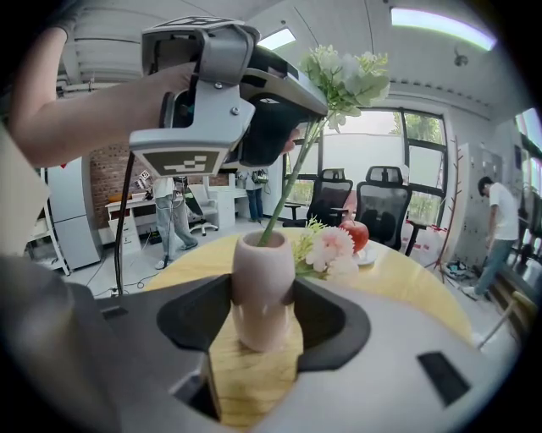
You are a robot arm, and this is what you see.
Is point <336, 142> in excess of 5 meters from the lens? Reply YES or NO.

NO

i need the depth for point <204, 193>

roughly 2.44 meters

Say which is more distant from the camera: point <370, 207> or point <303, 185>.

point <303, 185>

which one is more distant point <334, 147> or point <248, 155>

point <334, 147>

Can you tell how far point <229, 188> is from the camera?

roughly 3.08 meters

Can you estimate how far point <370, 207> is from point <303, 185>?

roughly 2.04 meters

Any idea how far point <334, 147> is from point <204, 193>?

roughly 2.88 meters

